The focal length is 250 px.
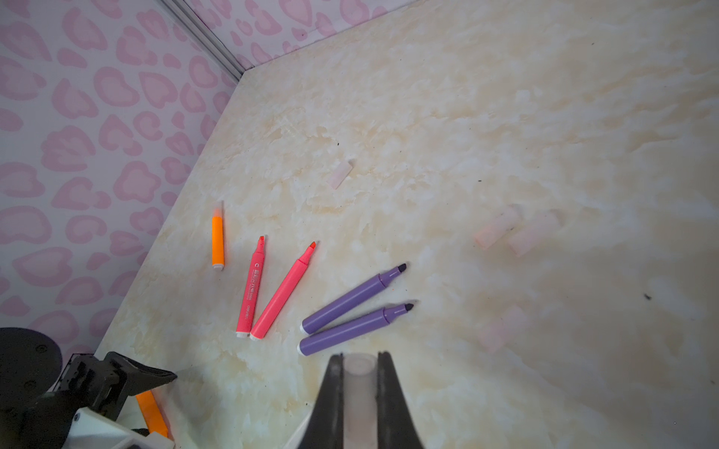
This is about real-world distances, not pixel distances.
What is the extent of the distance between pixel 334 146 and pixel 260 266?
0.616 feet

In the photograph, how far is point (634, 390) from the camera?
0.14 metres

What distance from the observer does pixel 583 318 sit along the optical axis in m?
0.17

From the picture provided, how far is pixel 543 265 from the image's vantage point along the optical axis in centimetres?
18.7

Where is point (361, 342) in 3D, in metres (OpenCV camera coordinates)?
(0.004, 0.102, 0.233)

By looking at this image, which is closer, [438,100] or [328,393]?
[328,393]

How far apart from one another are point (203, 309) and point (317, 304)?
20.8 cm

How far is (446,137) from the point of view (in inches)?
10.75

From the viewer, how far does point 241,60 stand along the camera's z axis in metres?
0.69

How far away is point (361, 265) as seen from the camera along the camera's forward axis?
0.866ft

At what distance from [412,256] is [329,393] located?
0.18 meters

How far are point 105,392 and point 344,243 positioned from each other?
0.28 metres

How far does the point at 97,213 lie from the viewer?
53.2 cm

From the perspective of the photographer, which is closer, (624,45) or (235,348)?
(624,45)

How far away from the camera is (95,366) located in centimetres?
26.3

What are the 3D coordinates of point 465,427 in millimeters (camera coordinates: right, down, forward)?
(75, 131, 174)

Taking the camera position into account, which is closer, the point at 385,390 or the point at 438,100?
the point at 385,390
